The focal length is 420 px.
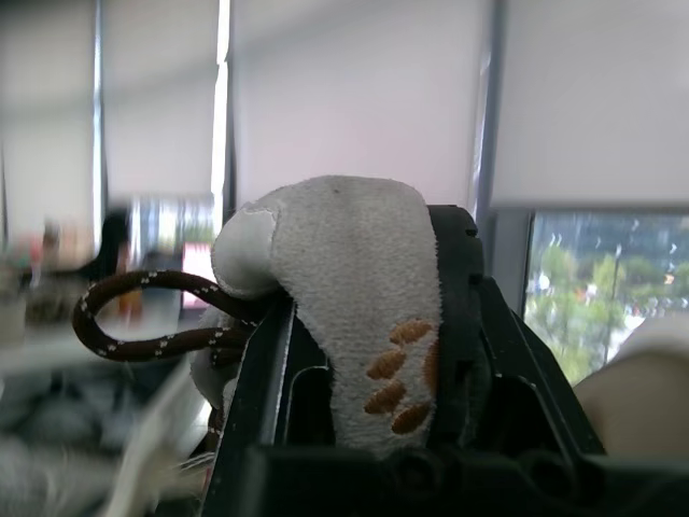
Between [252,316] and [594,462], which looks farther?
[252,316]

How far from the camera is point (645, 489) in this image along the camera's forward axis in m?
0.050

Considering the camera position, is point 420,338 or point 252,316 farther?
point 252,316

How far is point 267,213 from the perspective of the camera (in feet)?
0.237

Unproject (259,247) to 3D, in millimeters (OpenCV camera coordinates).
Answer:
(-14, -2, 70)

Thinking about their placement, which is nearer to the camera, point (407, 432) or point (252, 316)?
point (407, 432)

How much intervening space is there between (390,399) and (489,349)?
17 mm

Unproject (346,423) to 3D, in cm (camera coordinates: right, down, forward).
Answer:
(0.0, 2.4, 6.0)

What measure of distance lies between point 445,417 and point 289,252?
0.034 metres

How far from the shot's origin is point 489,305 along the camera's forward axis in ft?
0.233

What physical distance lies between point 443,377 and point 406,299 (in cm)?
1.2

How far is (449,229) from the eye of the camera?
0.240 ft

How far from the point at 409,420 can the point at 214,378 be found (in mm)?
51

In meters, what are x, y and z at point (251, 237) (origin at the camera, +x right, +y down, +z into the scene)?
(-0.016, -0.003, 0.073)

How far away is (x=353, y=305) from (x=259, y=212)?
2.5 centimetres

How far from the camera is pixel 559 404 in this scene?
0.191 feet

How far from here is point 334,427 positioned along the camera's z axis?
0.197 ft

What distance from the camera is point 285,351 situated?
0.061 meters

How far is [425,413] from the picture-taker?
60 millimetres

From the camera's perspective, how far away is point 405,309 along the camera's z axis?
0.061 m
